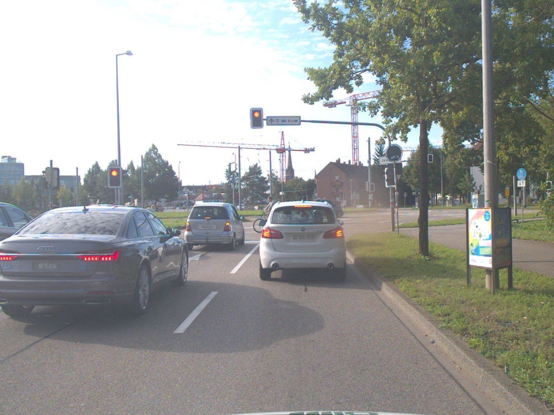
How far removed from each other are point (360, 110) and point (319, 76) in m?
2.70

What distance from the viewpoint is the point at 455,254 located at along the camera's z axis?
13532mm

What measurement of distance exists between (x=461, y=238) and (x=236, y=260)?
8765mm

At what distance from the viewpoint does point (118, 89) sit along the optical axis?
32.2 metres

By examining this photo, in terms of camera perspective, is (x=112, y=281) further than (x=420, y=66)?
No

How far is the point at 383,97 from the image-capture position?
12.4m

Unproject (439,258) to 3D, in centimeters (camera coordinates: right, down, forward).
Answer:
(379, 115, 1290)

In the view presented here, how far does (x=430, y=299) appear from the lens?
25.1 feet

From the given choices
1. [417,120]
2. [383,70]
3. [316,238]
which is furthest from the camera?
[417,120]

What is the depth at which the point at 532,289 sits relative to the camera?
833 centimetres

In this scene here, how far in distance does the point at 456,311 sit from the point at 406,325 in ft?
2.16

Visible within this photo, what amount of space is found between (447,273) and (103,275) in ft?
20.7

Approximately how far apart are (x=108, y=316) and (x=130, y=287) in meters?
0.41

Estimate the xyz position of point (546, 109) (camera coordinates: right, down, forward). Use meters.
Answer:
(7.94, -2.77, 16.10)

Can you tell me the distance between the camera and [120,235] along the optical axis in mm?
7412

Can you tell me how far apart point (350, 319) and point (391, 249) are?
27.8 feet

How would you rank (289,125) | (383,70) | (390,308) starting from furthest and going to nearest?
(289,125) > (383,70) > (390,308)

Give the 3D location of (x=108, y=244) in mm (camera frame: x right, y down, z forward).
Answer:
(-2052, 434, 6931)

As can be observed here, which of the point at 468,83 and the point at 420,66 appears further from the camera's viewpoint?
the point at 468,83

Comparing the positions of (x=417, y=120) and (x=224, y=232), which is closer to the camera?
(x=417, y=120)

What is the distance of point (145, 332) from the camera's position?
22.3 ft

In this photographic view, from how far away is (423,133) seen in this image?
13112 millimetres

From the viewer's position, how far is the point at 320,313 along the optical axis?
7849 mm
